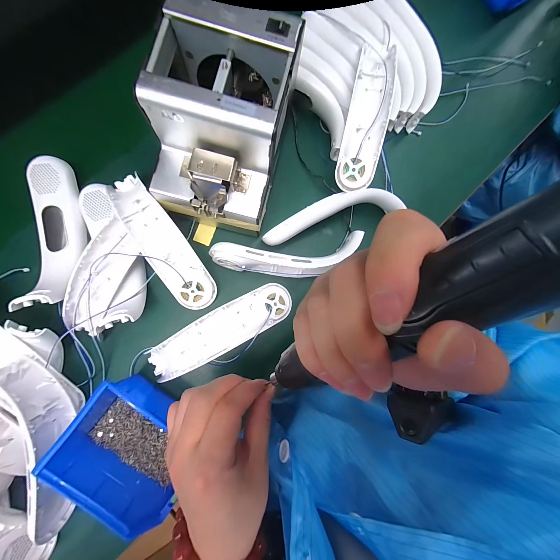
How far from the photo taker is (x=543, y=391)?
0.20m

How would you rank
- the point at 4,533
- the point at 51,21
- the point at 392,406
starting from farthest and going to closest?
1. the point at 51,21
2. the point at 4,533
3. the point at 392,406

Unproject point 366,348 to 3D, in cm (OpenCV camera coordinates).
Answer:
(3.4, 2.7, 9.7)

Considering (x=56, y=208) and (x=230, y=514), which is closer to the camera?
(x=230, y=514)

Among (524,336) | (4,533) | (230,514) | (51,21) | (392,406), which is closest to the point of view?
(230,514)

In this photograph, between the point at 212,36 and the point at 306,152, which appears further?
the point at 306,152

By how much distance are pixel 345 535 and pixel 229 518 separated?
95 millimetres

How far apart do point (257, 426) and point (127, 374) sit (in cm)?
21.8

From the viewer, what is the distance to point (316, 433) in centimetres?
25.7

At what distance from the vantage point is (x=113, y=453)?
0.30 metres

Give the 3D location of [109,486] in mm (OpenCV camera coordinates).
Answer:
(-184, 222, 265)

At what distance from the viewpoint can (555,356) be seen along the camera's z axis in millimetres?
209

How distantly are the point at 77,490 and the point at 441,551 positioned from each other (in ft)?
1.05

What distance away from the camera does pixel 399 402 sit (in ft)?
0.63

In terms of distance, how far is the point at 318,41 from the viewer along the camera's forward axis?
33.7 cm

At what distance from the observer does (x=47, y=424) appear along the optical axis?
27.2 cm

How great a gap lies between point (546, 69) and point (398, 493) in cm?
71.1

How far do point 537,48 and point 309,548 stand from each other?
2.620 feet

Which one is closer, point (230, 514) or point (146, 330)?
point (230, 514)

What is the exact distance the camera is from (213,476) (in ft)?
0.53

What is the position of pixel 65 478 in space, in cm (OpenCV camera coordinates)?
(-21.5, 19.9, 24.7)

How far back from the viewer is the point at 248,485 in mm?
175

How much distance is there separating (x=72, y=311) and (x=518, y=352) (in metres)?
0.46
